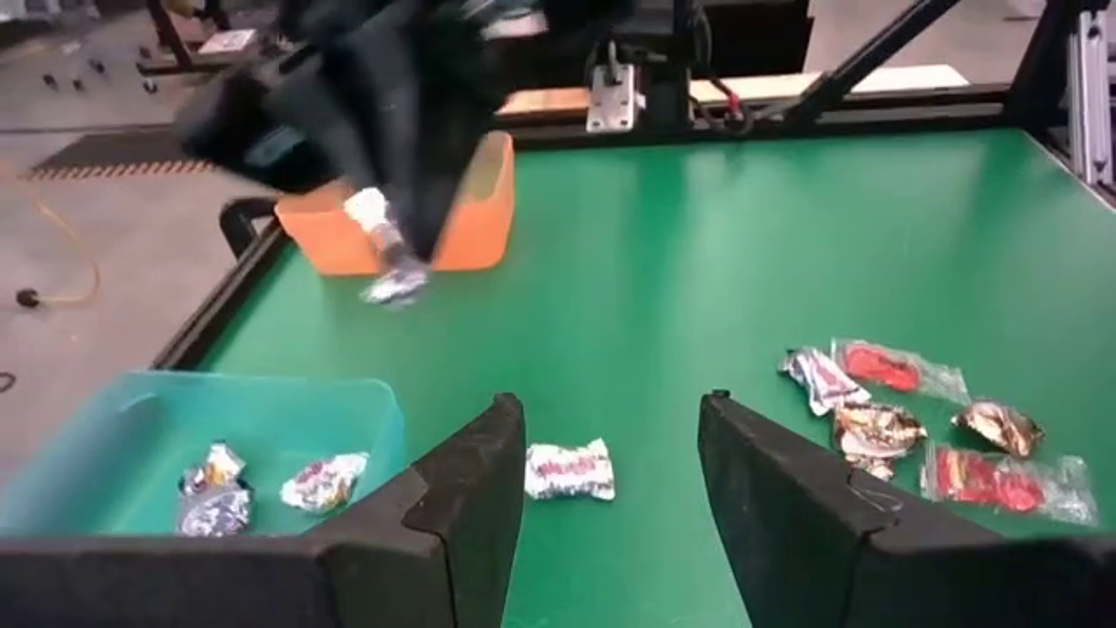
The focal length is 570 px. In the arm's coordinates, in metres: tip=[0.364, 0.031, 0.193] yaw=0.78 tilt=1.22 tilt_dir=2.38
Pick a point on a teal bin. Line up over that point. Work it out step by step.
Teal bin: at (95, 487)
Where the gripper would land: below the image
Offset right in the image ~ -0.291 m
Offset up in the image ~ 0.109 m
Image right, in the arm's axes = (cos(yaw), sin(yaw)) = (cos(0.78), sin(0.78)) = (0.711, 0.703)
Image up, in the arm's axes = (-sin(yaw), cos(yaw)) = (-0.703, 0.711)
Move = offset right * image right + offset up * image up = -0.291 * (0.711, 0.703) + 0.109 * (-0.703, 0.711) = (-0.284, -0.127) m
New position = tip + move = (0.364, 0.031) + (-0.284, -0.127) = (0.080, -0.096) m
Distance to move = sqrt((-0.284)**2 + (-0.127)**2) = 0.311 m
Lined up to begin with (within 0.02 m)? 0.311 >= 0.02, so no
